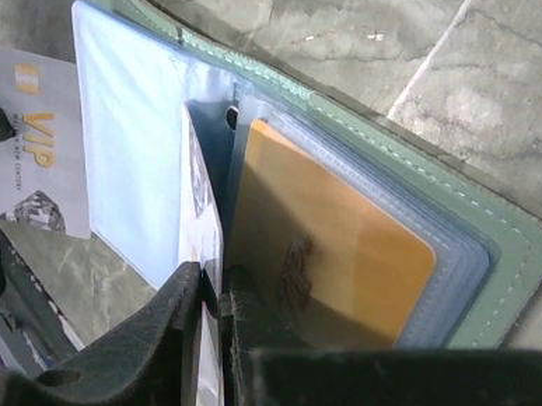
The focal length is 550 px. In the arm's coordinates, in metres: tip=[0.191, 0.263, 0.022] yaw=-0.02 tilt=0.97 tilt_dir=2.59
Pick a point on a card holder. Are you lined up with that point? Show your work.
Card holder: pixel (521, 244)
Spot straight below the gripper: (260, 251)
Error right in the picture ~ 0.067 m
Error up in the picture ~ 0.033 m
Picture right, in the arm's axes = (cos(yaw), sin(yaw)) = (cos(-0.02), sin(-0.02)) = (1.000, -0.020)
Picture up, in the arm's axes = (-sin(yaw), cos(yaw)) = (0.020, 1.000)
Move = error right * picture right + error up * picture up = 0.067 * (1.000, -0.020) + 0.033 * (0.020, 1.000) = (0.068, 0.032) m
New position = tip + move = (0.191, 0.263) + (0.068, 0.032) = (0.259, 0.295) m
Length of the move = sqrt(0.068**2 + 0.032**2) = 0.075 m
Lined up (within 0.02 m)? 0.075 >= 0.02, so no
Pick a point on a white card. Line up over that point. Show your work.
White card: pixel (25, 179)
Spot straight below the gripper: (260, 251)
Error right in the picture ~ -0.117 m
Error up in the picture ~ -0.010 m, after correcting for the viewing angle (in raw pixels, the point is above the landing spot)
Picture right, in the arm's axes = (cos(yaw), sin(yaw)) = (cos(-0.02), sin(-0.02)) = (1.000, -0.020)
Picture up, in the arm's axes = (-sin(yaw), cos(yaw)) = (0.020, 1.000)
Move = error right * picture right + error up * picture up = -0.117 * (1.000, -0.020) + (-0.010) * (0.020, 1.000) = (-0.117, -0.008) m
New position = tip + move = (0.191, 0.263) + (-0.117, -0.008) = (0.074, 0.255) m
Length of the move = sqrt((-0.117)**2 + (-0.008)**2) = 0.117 m
Lined up already (within 0.02 m)? 0.117 >= 0.02, so no
